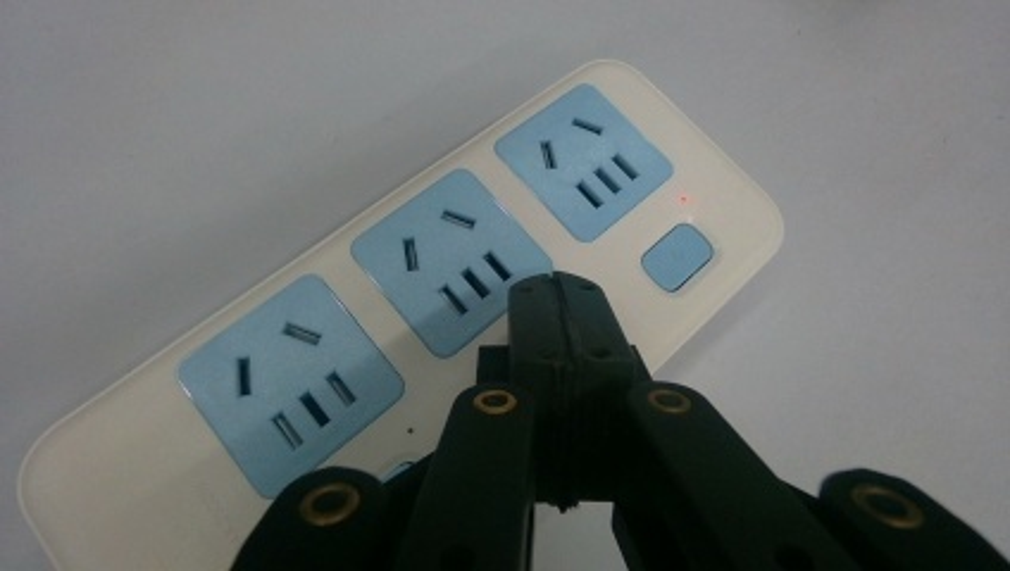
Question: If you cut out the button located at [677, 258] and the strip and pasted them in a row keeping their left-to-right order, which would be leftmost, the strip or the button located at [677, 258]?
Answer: The strip

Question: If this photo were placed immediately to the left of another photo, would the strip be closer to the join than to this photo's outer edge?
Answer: No

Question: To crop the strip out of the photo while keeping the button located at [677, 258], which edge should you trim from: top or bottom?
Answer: Bottom

